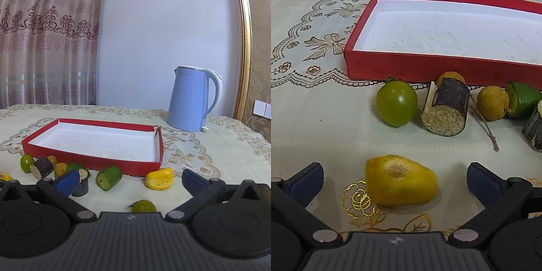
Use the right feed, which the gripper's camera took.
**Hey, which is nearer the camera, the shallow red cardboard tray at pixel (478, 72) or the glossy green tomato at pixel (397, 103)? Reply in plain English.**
Checking the shallow red cardboard tray at pixel (478, 72) against the glossy green tomato at pixel (397, 103), the one with less depth is the glossy green tomato.

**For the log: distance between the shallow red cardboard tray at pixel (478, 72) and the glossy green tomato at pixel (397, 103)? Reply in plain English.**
distance from the shallow red cardboard tray at pixel (478, 72) to the glossy green tomato at pixel (397, 103) is roughly 3.4 inches

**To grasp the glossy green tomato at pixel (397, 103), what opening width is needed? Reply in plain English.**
To fit around the glossy green tomato at pixel (397, 103), the fingers should spread 1.3 inches.

